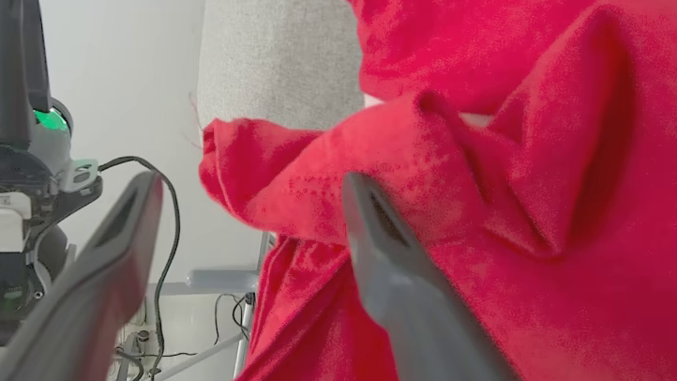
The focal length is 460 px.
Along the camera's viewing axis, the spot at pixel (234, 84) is 381 millimeters out.
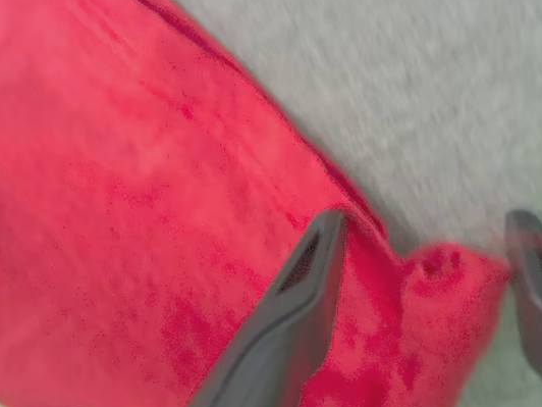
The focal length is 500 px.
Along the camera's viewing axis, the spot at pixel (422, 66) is 109 millimeters out.
